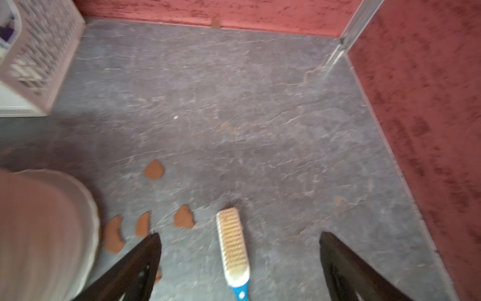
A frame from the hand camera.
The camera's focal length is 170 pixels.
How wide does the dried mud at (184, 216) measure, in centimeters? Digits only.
3.0
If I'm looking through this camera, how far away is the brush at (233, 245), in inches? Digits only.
9.2
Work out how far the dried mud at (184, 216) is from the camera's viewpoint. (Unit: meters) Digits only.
0.266
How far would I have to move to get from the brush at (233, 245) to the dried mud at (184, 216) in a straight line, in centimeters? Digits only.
8.8
